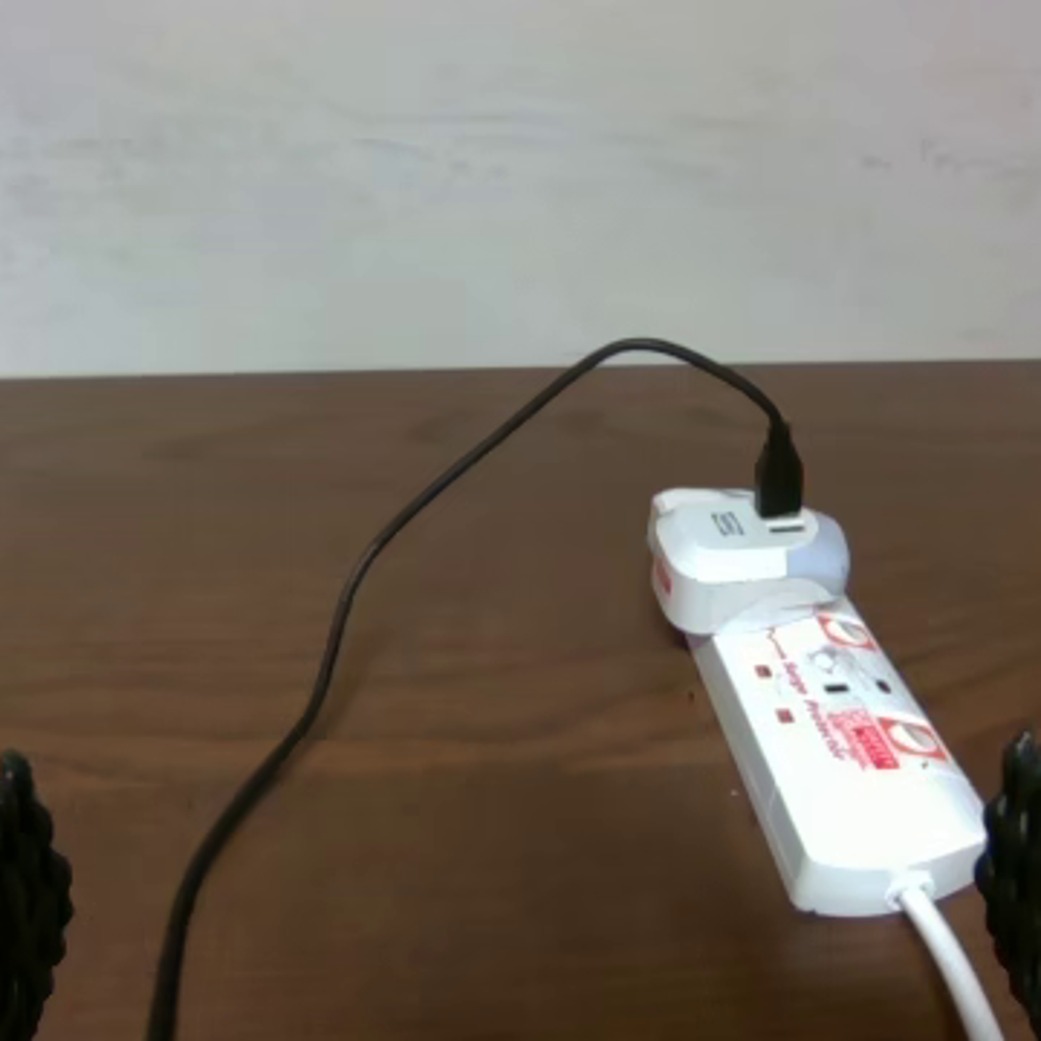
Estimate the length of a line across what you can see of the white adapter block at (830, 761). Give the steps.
True span: about 6.2 cm
Opposite edges: (751, 793), (925, 723)
Span in the image = sqrt((925 - 751)^2 + (793 - 723)^2) = 188 px
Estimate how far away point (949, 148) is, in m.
0.564
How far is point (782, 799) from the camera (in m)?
0.279
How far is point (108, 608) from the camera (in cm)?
39.6
